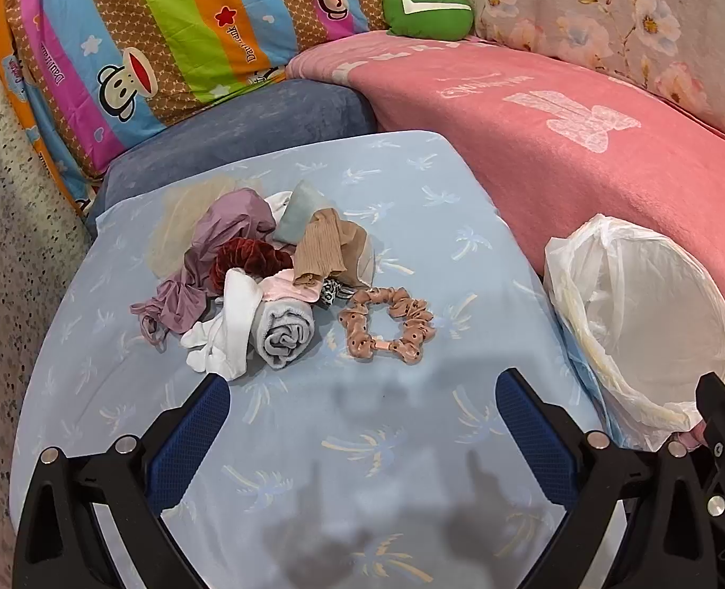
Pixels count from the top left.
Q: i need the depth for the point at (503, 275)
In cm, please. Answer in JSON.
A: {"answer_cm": 29.0}
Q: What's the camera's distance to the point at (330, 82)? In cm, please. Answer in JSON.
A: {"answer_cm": 78.6}
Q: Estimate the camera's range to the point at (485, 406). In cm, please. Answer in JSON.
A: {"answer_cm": 21.9}
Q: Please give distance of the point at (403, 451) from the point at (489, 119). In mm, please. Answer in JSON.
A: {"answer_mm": 490}
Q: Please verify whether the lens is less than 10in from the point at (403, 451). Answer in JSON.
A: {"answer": true}
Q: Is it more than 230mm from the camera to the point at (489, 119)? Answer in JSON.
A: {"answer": true}
